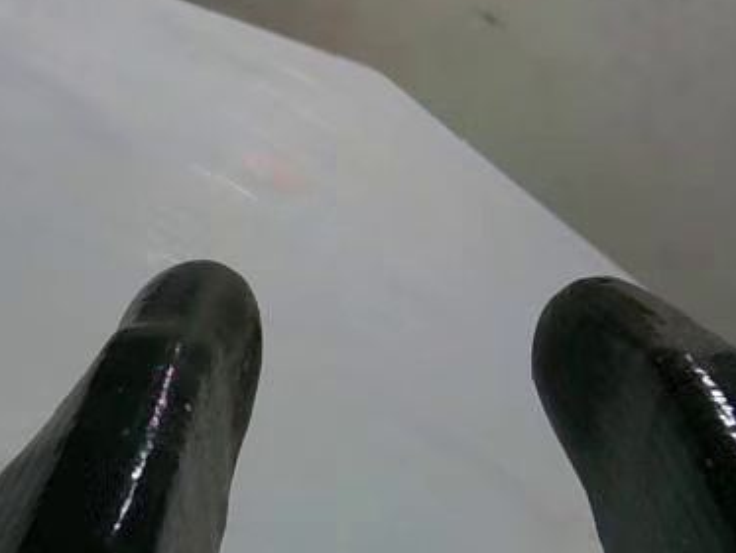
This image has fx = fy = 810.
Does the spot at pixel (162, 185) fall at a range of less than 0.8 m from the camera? Yes.
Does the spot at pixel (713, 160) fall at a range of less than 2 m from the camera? Yes.
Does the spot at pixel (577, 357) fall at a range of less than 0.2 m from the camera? Yes.
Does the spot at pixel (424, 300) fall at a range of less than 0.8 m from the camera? Yes.
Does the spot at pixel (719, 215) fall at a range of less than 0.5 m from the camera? No.
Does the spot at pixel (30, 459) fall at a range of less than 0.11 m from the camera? Yes.
